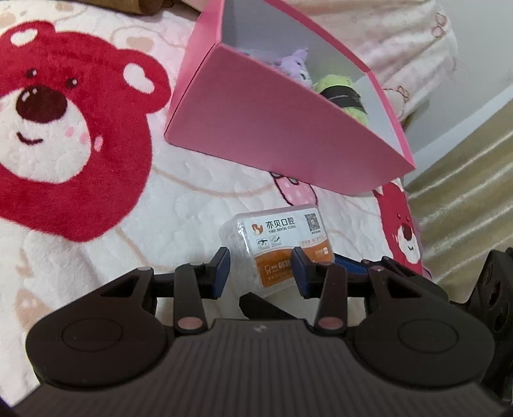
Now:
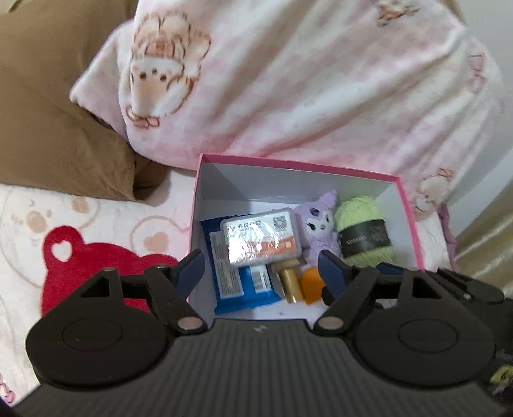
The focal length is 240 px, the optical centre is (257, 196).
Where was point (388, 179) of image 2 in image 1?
[363, 69]
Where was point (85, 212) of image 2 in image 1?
[67, 11]
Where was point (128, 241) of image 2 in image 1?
[109, 35]
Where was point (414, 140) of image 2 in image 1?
[384, 50]
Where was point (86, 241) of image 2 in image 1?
[58, 29]
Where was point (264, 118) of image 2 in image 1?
out of view
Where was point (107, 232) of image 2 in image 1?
[87, 25]
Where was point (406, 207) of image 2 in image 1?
[378, 89]
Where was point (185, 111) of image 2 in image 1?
out of view
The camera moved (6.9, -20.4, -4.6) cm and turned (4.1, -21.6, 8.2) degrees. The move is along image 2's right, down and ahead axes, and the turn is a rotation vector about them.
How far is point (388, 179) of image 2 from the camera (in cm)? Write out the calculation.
Match in image 1: (363, 69)
Lens distortion: too large to triangulate
Estimated depth: about 31.3 cm
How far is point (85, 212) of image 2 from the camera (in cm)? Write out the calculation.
Match in image 1: (67, 11)
Lens distortion: too large to triangulate
Estimated depth: about 28.6 cm
